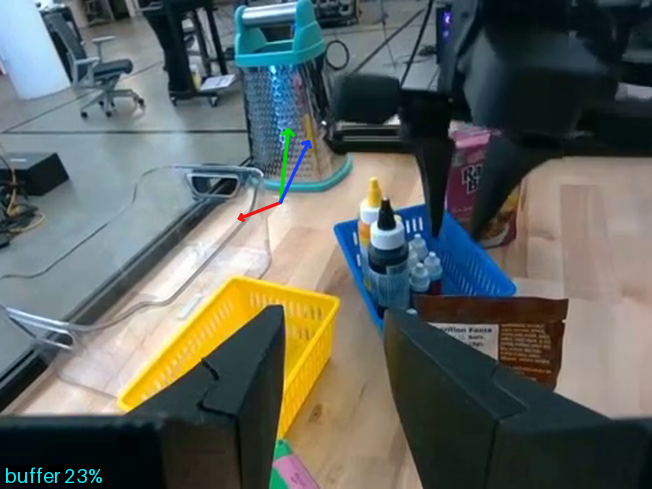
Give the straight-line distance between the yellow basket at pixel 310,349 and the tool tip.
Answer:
It measures 21.9 centimetres.
